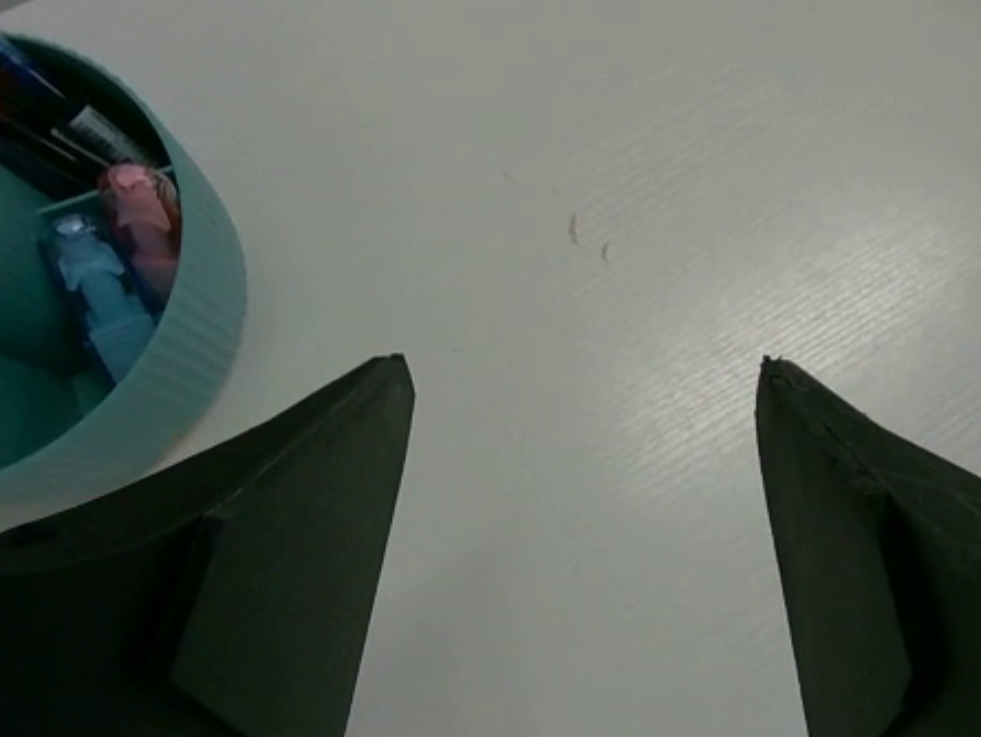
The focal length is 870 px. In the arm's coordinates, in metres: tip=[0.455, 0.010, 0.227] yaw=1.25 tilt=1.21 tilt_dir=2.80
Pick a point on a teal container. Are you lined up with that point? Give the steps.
Teal container: pixel (212, 305)
Going straight down, the gripper lands at: (565, 493)
Gap right in the image ≈ -0.120 m
Gap up in the image ≈ 0.054 m
Image right, in the arm's axes = (cos(yaw), sin(yaw)) = (cos(1.25), sin(1.25)) = (0.315, 0.949)
Image up, in the arm's axes = (-sin(yaw), cos(yaw)) = (-0.949, 0.315)
Move = gap right × image right + gap up × image up = -0.120 × (0.315, 0.949) + 0.054 × (-0.949, 0.315) = (-0.089, -0.097) m
Target = tip + move = (0.455, 0.010) + (-0.089, -0.097) = (0.366, -0.087) m
Distance to move = √((-0.089)² + (-0.097)²) = 0.132 m
Lined up (within 0.02 m)? 0.132 ≥ 0.02, so no
